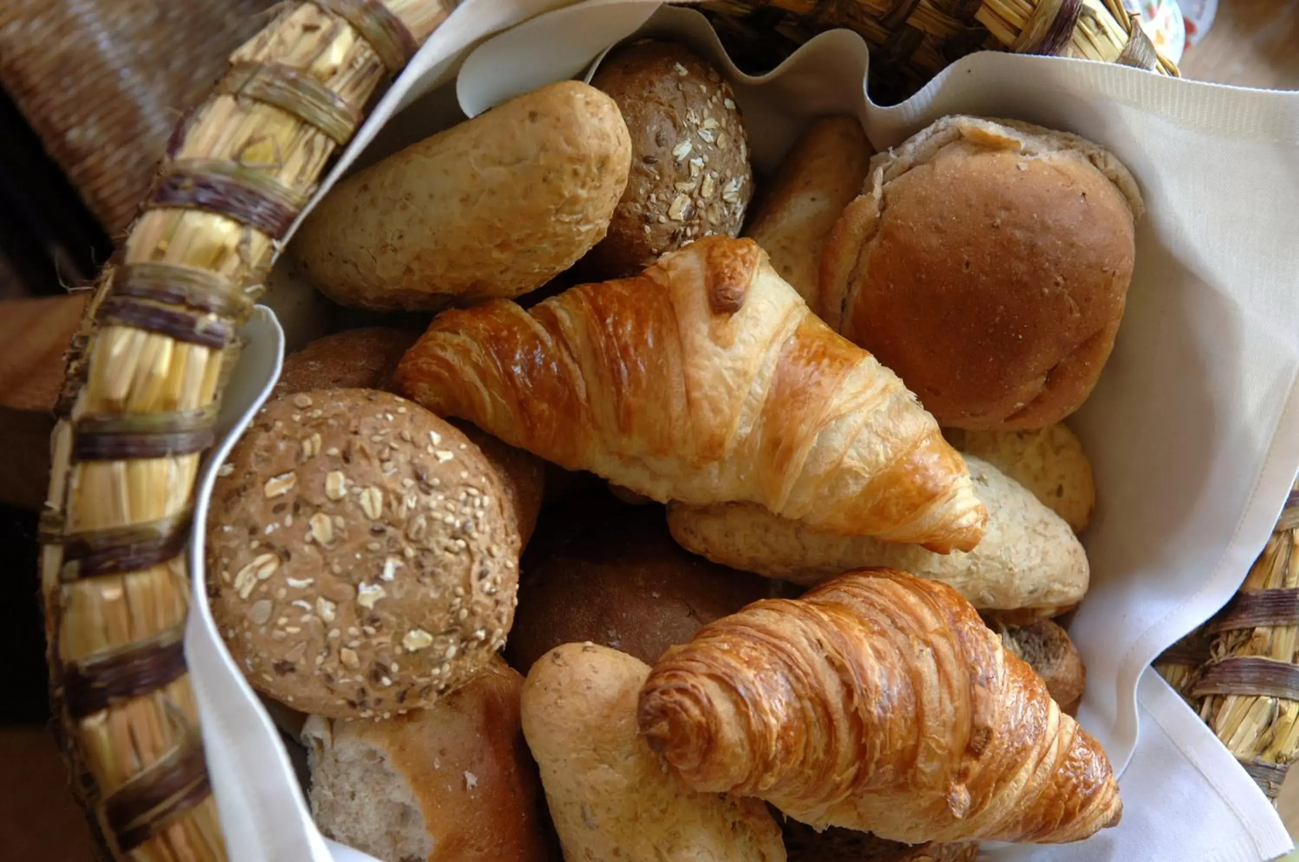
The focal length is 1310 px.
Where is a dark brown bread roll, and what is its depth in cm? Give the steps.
Position in the image: (987, 270)
Endpoints: (904, 382), (1086, 140)
Span in pixels = √((1086 − 904)² + (382 − 140)²) = 303 px
True span ≈ 8.6 cm
Depth = focal length × true span / span in pixels = 1310 × 8.6 / 303 = 37.2 cm
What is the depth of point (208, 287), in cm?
27.1
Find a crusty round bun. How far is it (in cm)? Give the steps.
Position in the image: (360, 553)
Endpoints: (311, 392), (404, 709)
Span in pixels = √((404 − 311)² + (709 − 392)²) = 330 px
True span ≈ 7.7 cm
Depth = focal length × true span / span in pixels = 1310 × 7.7 / 330 = 30.6 cm
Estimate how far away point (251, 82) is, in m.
0.279
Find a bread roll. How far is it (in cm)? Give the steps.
Position in the image: (980, 573)
Endpoints: (672, 534), (1085, 557)
Span in pixels = √((1085 − 672)² + (557 − 534)²) = 414 px
True span ≈ 11.8 cm
Depth = focal length × true span / span in pixels = 1310 × 11.8 / 414 = 37.3 cm
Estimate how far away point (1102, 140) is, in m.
0.380
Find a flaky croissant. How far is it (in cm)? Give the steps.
Position in the image: (704, 399)
Endpoints: (434, 326), (964, 466)
Span in pixels = √((964 − 434)² + (466 − 326)²) = 548 px
True span ≈ 14.5 cm
Depth = focal length × true span / span in pixels = 1310 × 14.5 / 548 = 34.7 cm
